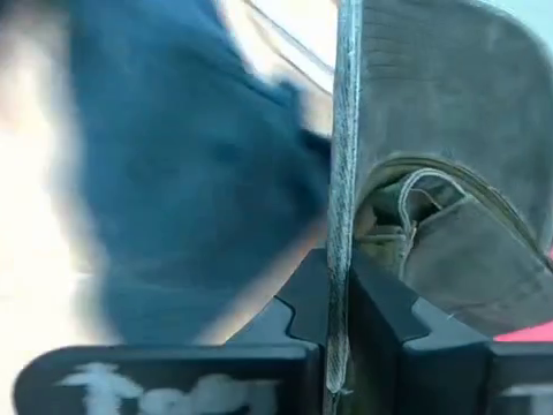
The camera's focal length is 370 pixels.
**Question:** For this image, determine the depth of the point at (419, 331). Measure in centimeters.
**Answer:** 6.0 centimeters.

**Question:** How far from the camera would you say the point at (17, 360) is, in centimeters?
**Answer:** 28.4 centimeters.

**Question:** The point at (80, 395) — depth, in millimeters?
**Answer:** 38 millimeters.

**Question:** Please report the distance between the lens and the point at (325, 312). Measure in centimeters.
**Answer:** 6.8 centimeters.

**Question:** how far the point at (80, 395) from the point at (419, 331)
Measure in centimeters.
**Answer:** 4.8 centimeters.

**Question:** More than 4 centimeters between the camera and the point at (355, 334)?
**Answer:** Yes.

